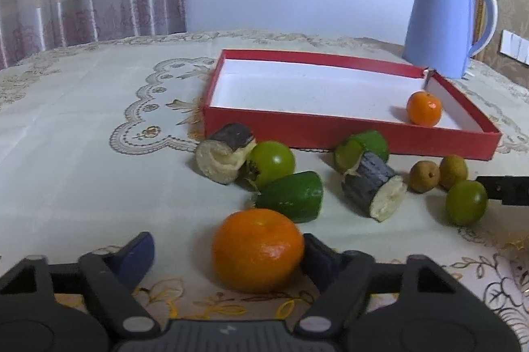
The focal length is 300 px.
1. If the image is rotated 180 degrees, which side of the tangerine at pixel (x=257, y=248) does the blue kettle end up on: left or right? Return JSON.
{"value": "left"}
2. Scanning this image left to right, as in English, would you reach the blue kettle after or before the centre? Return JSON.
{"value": "after"}
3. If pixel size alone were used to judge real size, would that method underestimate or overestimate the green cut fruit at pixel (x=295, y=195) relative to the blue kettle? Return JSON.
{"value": "overestimate"}
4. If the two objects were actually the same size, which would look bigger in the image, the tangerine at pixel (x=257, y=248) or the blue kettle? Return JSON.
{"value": "the tangerine"}
